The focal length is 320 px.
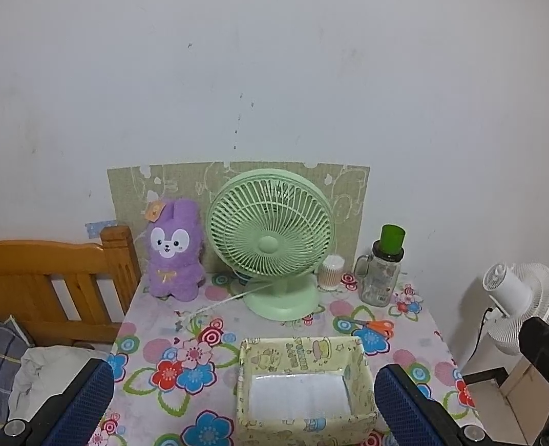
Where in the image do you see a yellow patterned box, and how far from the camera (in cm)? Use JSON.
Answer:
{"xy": [305, 390], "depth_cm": 48.2}

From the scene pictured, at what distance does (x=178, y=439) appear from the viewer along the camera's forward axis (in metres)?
0.389

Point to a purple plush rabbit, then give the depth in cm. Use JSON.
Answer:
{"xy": [174, 254], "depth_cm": 65.3}

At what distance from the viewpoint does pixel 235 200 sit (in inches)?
19.59

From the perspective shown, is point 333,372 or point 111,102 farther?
point 111,102

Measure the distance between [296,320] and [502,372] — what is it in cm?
141.9

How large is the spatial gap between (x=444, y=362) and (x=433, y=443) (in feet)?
2.030

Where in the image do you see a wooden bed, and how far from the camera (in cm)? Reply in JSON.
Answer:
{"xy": [34, 282], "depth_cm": 72.5}

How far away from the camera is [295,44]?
0.570 m

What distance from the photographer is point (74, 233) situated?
27.88 inches

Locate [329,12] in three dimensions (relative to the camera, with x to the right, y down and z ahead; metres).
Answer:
(0.122, -0.439, 0.539)

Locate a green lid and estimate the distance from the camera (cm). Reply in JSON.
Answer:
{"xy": [392, 238], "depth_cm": 63.2}

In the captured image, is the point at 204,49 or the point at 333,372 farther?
the point at 204,49

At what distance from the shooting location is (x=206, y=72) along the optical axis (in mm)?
582

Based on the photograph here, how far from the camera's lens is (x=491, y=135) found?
2.213 ft

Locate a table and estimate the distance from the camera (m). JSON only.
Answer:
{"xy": [156, 431], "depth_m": 0.395}

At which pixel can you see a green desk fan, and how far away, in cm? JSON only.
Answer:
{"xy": [272, 241], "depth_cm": 50.9}

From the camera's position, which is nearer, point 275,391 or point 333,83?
point 275,391

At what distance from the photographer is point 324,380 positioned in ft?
1.646

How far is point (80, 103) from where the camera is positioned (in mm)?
568

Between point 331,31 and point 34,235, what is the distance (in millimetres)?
896

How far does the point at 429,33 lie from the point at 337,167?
0.406m

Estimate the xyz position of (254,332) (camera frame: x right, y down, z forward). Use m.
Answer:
(-0.038, 0.222, 0.613)
